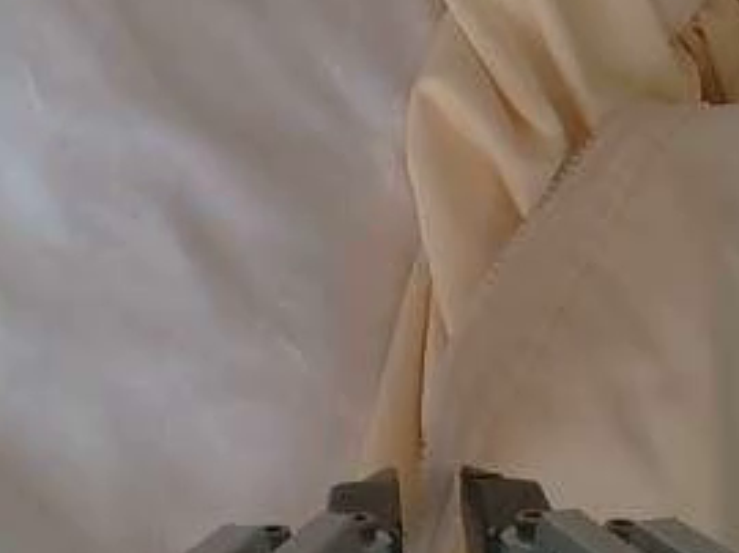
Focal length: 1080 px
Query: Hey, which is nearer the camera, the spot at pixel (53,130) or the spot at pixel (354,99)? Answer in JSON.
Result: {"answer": "spot at pixel (53,130)"}
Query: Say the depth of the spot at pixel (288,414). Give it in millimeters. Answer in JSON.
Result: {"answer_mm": 258}
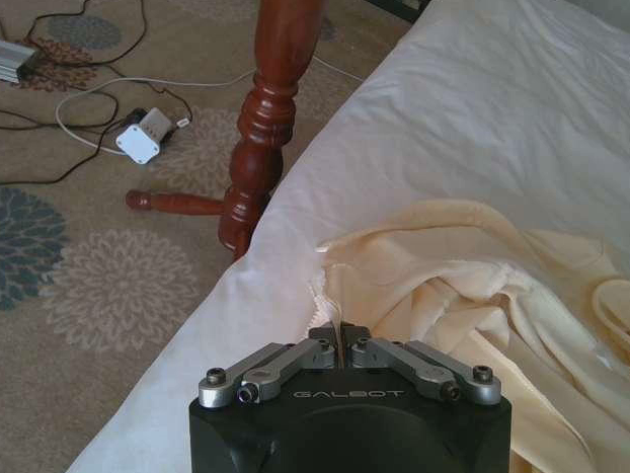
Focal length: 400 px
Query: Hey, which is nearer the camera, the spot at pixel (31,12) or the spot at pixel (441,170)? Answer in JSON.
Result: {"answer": "spot at pixel (441,170)"}
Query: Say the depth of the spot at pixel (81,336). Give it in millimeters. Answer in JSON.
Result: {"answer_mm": 850}
